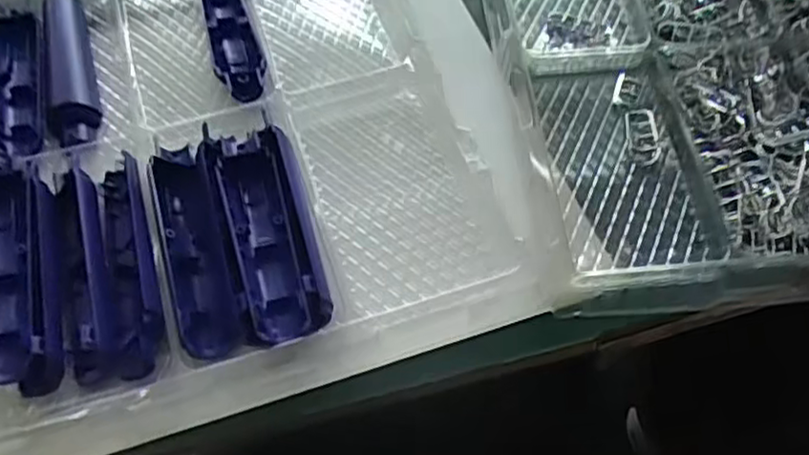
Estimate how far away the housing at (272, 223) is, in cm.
46.2
